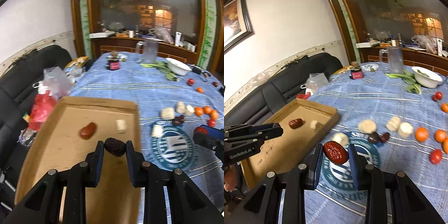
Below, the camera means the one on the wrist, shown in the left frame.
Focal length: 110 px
- The plain brown cardboard tray at (74, 141) is how far from the camera? A rough figure will do.
- Roughly 21 centimeters.
- How far back from the lens is point (126, 129)? A rough figure will do.
- Maybe 24 centimeters.
- Find the depth of the dark brown date at (115, 149). A rough figure will do.
- About 11 centimeters.
- Seen from the camera, which is farther off, point (122, 63) or point (130, 113)?
- Probably point (122, 63).
- How much more remote from the camera is point (46, 113) than point (176, 143)? A rough figure will do.
- It's 34 centimeters farther away.
- Of point (72, 67) and point (31, 142), which lies nearer to the camera?
- That's point (31, 142).
- Measure point (176, 143) to point (46, 113), straight line. A rough figure will do.
- Best guess: 65 centimeters.
